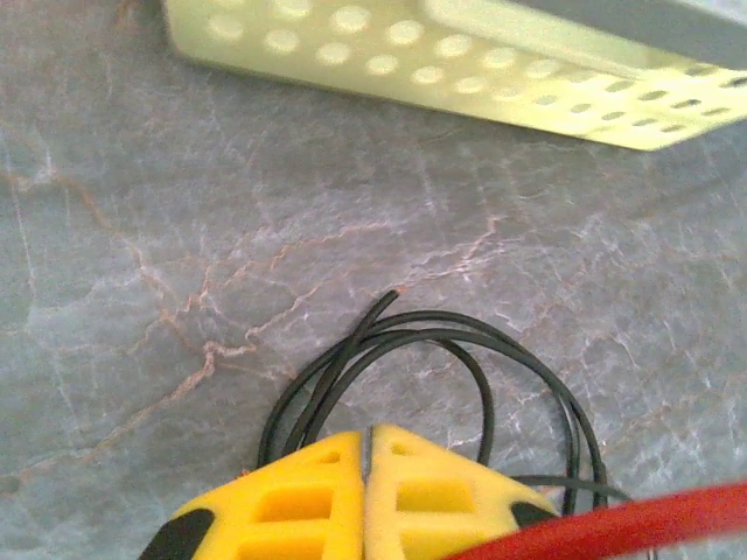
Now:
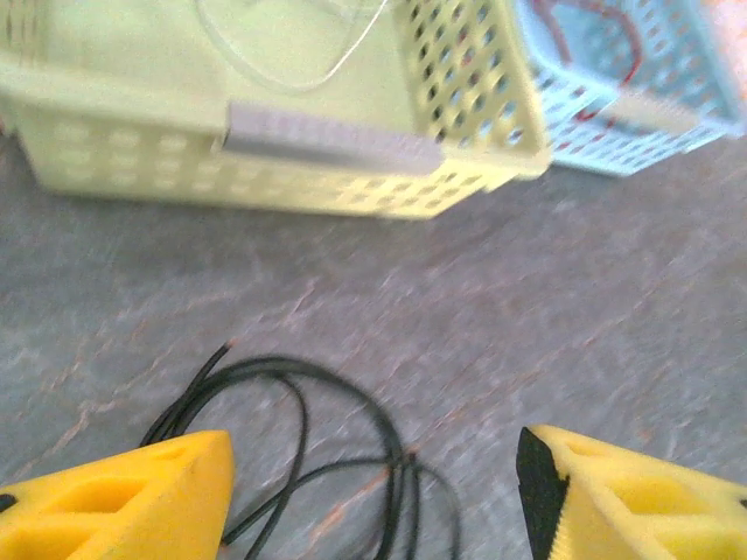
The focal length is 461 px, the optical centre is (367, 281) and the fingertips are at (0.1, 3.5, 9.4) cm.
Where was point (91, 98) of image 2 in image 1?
out of view
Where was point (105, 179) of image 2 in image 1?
[259, 41]
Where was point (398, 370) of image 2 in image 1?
[589, 349]
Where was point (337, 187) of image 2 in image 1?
[560, 87]
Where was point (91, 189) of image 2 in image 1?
[236, 61]
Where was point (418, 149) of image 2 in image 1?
out of view
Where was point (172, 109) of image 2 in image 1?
out of view
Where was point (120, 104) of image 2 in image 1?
out of view
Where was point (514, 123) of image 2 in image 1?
out of view
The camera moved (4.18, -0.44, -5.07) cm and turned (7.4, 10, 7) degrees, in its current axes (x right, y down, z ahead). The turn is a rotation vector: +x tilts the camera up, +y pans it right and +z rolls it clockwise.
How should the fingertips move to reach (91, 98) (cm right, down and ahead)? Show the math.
Match in image 1: out of view, so can't triangulate
Depth ≈ 11.8 cm
Right of the camera = (x - centre x) * depth / focal length = (91 - 367) * 11.8 / 461 = -7.1 cm
Down from the camera = (y - centre y) * depth / focal length = (98 - 281) * 11.8 / 461 = -4.7 cm
Offset = (right, down, depth) - fingertips = (-7.1, -4.7, 11.8) - (0.1, 3.5, 9.4) = (-7.2, -8.2, 2.4) cm
Between the fingers? no
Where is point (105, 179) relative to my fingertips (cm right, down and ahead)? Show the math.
Match in image 1: (259, 41)
Lens distortion: small
With the camera's turn undone = (259, 41) rotated by (-7.4, -10, -7) degrees = (153, 120)
Disparity in y = 120 - 179 = -59 px
Pixels from centre = 120 - 281 = -161 px
Depth = (focal length * move down - pixels from centre * move ahead) / disparity = (461 * (-0.44) - (-161) * (-5.07)) / (-59) = (-202.84 - 816.27) / (-59) = -1019.11 / (-59) = 17.3 cm
Right of the camera ≈ -10.0 cm
Down from the camera ≈ -3.9 cm
Offset = (right, down, depth) - fingertips = (-10.0, -3.9, 17.3) - (0.1, 3.5, 9.4) = (-10.1, -7.4, 7.9) cm
Between the fingers? no
